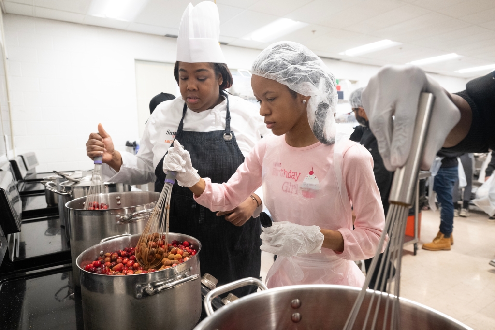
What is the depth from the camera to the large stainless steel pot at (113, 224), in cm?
95.3
